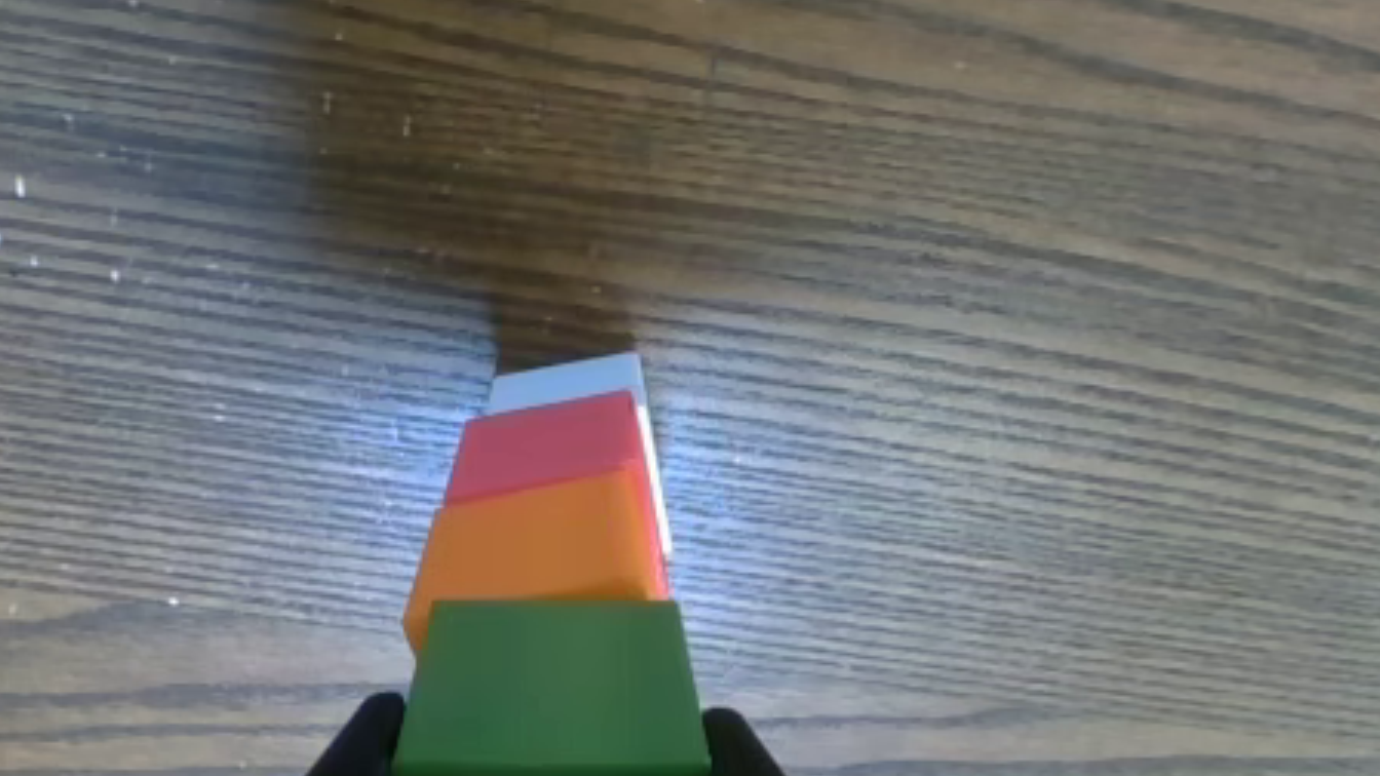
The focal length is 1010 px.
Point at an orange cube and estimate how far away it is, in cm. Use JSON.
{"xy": [556, 543], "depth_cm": 11.4}
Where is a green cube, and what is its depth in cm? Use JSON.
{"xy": [556, 749], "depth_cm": 8.3}
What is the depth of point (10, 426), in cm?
18.2
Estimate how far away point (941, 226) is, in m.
0.164
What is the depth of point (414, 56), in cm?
15.5
